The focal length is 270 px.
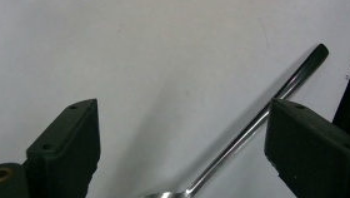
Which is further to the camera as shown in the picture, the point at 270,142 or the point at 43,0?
the point at 43,0

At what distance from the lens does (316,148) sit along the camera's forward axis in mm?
77

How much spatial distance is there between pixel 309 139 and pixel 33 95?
0.14 metres

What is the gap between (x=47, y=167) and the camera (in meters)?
0.06

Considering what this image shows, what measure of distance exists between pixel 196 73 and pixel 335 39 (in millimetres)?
100

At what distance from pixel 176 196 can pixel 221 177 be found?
0.093 ft

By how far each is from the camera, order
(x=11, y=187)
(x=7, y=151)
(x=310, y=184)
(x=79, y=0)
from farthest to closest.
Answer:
(x=79, y=0), (x=7, y=151), (x=310, y=184), (x=11, y=187)

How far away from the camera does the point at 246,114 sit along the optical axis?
0.552 ft

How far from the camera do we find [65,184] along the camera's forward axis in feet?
0.22

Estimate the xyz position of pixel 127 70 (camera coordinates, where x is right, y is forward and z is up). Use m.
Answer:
(-0.029, 0.162, 0.017)

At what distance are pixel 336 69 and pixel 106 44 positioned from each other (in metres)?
0.15

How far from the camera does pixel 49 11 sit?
0.531ft

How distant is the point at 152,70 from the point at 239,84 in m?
0.06

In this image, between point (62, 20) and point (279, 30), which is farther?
point (279, 30)

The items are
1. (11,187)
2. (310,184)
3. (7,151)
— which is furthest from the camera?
(7,151)

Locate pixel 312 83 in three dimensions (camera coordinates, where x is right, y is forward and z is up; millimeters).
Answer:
(89, 179, 10)

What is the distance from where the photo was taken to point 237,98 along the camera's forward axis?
0.17 meters

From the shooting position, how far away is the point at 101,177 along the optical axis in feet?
0.49

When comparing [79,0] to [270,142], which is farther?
[79,0]

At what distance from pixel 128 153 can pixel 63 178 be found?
8.7 cm

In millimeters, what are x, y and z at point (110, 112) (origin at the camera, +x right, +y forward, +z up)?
(-37, 156, -8)

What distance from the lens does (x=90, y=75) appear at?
158 mm

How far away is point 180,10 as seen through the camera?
0.17 meters
